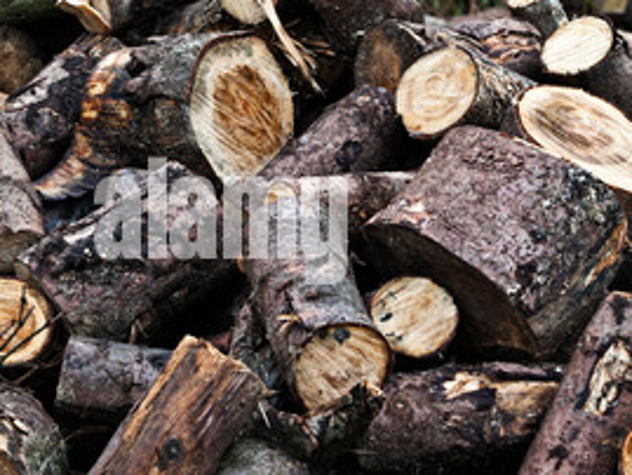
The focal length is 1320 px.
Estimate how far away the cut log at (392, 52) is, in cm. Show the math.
Opposite edges: (357, 47), (430, 47)
True size ≈ 29.0 cm
Apparent size = 430 − 357 = 73 px
Distance = focal length × true size ÷ apparent size = 1320 × 29.0 ÷ 73 = 524.4 cm
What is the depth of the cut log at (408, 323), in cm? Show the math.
Opposite edges: (370, 318), (459, 318)
True size ≈ 28.5 cm
Apparent size = 459 − 370 = 89 px
Distance = focal length × true size ÷ apparent size = 1320 × 28.5 ÷ 89 = 422.7 cm
